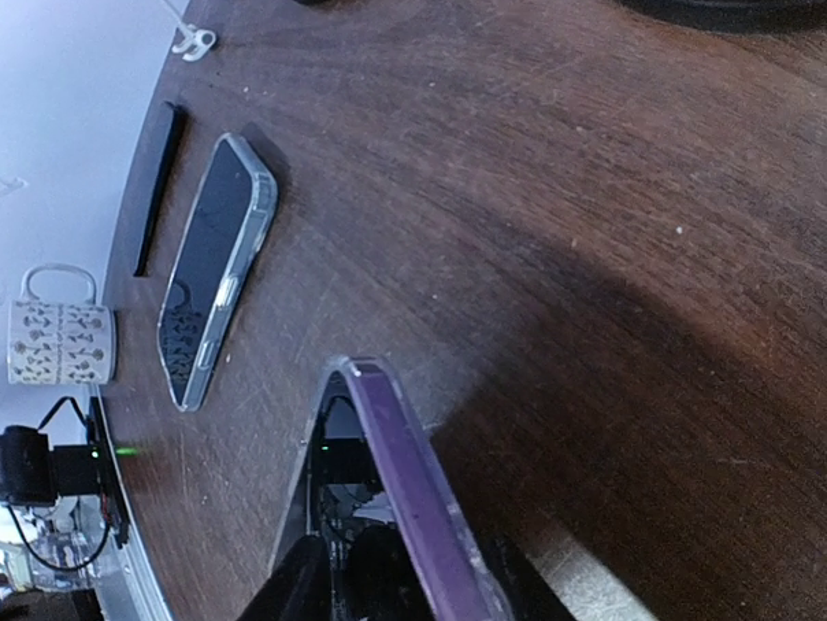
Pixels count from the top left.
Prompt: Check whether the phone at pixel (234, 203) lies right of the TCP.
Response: no

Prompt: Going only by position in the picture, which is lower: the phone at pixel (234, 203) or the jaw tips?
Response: The jaw tips are lower in the picture.

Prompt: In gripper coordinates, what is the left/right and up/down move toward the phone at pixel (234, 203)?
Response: Go 3.1 inches to the left and 1.9 inches up.

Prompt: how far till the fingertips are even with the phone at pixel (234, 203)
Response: About 5.7 inches along the axis.

